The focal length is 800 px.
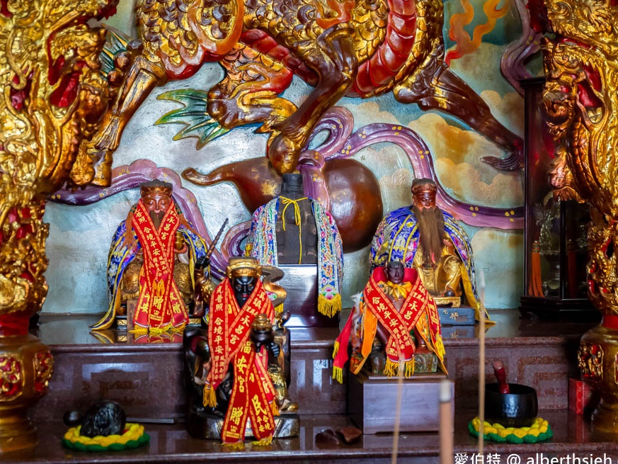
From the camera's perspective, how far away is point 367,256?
5734 mm

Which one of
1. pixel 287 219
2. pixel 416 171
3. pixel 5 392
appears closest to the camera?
pixel 5 392

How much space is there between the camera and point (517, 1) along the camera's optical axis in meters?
5.60

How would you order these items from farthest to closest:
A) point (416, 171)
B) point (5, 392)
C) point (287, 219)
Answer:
1. point (416, 171)
2. point (287, 219)
3. point (5, 392)

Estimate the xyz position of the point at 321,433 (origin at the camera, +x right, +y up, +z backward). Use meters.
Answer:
(0.05, -0.90, -3.56)

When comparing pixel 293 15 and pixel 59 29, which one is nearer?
pixel 59 29

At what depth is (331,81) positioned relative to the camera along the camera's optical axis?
17.5 feet

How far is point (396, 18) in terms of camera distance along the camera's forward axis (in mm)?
5516

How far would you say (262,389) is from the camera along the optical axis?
11.2 ft

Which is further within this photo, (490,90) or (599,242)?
(490,90)

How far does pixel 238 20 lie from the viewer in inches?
210

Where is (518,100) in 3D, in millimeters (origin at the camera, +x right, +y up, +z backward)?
(1547, 967, -5906)

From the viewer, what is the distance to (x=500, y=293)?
19.3 feet

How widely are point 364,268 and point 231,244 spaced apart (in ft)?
3.17

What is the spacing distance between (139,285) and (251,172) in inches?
50.5

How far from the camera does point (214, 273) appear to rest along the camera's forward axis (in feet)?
18.1

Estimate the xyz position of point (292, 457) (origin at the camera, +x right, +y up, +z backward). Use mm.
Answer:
(-68, -938, -3320)

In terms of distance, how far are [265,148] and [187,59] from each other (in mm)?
813

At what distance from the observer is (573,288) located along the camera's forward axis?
5093 mm

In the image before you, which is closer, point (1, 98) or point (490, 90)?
point (1, 98)

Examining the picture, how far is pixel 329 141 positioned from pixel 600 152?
2393 mm

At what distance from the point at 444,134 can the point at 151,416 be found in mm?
3139

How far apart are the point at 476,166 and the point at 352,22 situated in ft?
4.55
